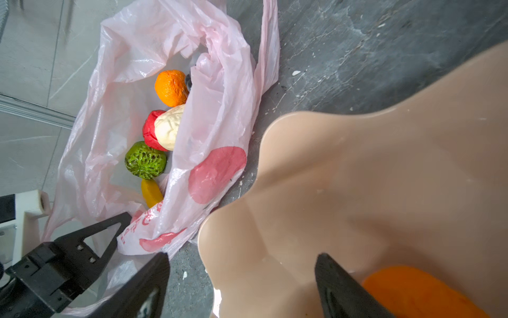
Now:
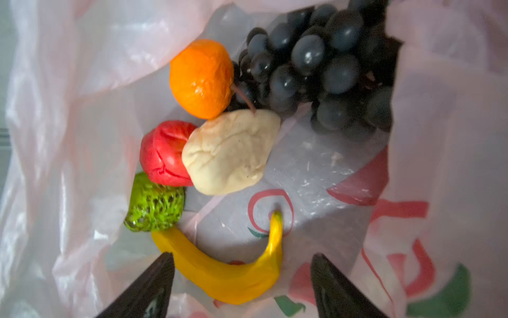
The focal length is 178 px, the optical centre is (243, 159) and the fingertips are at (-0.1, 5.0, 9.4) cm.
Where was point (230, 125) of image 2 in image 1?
[177, 108]
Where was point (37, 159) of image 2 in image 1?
[93, 99]
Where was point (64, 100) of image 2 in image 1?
[106, 81]
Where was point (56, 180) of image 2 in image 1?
[97, 112]
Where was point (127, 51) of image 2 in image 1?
[134, 69]
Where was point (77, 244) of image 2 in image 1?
[98, 152]
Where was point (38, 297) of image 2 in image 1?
[76, 169]
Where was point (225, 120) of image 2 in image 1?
[177, 107]
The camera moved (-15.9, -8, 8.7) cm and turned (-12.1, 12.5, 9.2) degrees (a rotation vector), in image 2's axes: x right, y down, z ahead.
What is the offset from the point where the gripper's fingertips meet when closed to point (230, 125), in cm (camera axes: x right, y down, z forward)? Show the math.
Match in image 1: (177, 108)
Lens distortion: small
With the camera's turn undone = (177, 108) rotated by (12.1, -12.5, -9.2) degrees = (106, 72)
Disparity in x = 106 - 230 = -124 px
Pixels from centre = 106 - 243 = -137 px
Depth = (focal length · move right - pixels from centre · move ahead) / disparity = (178 · (-15.9) - (-137) · 8.7) / (-124) = (-2830.2 - (-1191.9)) / (-124) = -1638.3 / (-124) = 13.2 cm
Right of the camera = (x - centre x) · depth / focal length = (230 - 243) · 13.2 / 178 = -1.0 cm
Down from the camera = (y - centre y) · depth / focal length = (125 - 159) · 13.2 / 178 = -2.5 cm
From the fingertips = (right, down, depth) - fingertips = (-1.0, -2.5, 13.2) - (-0.1, 5.0, 9.4) = (-0.9, -7.5, 3.8) cm
If I closed now, would that point be between the fingertips? no
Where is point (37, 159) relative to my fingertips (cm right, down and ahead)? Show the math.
Match in image 1: (93, 99)
Lens distortion: small, but non-square pixels can throw off triangulation
Estimated depth ≈ 8.2 cm
Right of the camera = (x - centre x) · depth / focal length = (37 - 243) · 8.2 / 178 = -9.5 cm
Down from the camera = (y - centre y) · depth / focal length = (159 - 159) · 8.2 / 178 = 0.0 cm
From the fingertips = (right, down, depth) - fingertips = (-9.5, 0.0, 8.2) - (-0.1, 5.0, 9.4) = (-9.4, -5.0, -1.2) cm
If I closed now, would that point be between the fingertips? no
